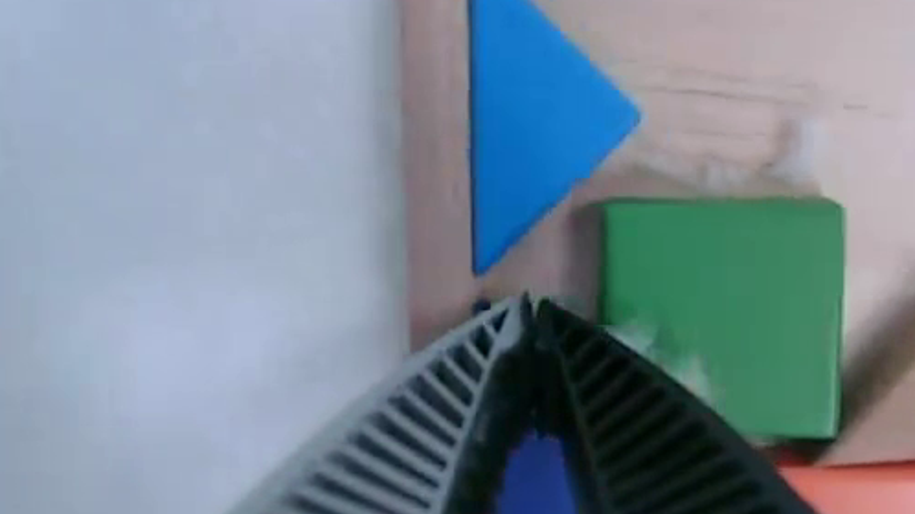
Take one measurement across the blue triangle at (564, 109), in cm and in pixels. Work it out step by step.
Actual span ≈ 2.3 cm
Opposite edges: (470, 111), (635, 109)
Span in the image = √((635 - 470)² + (111 - 109)²) = 165 px
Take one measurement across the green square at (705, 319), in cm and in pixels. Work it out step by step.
Actual span ≈ 3.4 cm
Opposite edges: (603, 319), (840, 319)
Span in the image = 840 - 603 = 237 px
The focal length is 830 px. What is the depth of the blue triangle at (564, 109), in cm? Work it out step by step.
Distance = focal length × actual span / span in the image = 830 × 2.3 / 165 = 11.6 cm
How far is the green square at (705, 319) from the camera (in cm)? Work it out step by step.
Distance = focal length × actual span / span in the image = 830 × 3.4 / 237 = 11.9 cm
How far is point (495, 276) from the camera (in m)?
0.128
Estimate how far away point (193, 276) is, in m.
0.130
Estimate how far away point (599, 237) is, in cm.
12.5
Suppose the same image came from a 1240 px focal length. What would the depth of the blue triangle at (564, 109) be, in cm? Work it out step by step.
Distance = focal length × actual span / span in the image = 1240 × 2.3 / 165 = 17.3 cm
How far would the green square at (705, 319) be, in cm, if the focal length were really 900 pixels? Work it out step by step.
Distance = focal length × actual span / span in the image = 900 × 3.4 / 237 = 12.9 cm
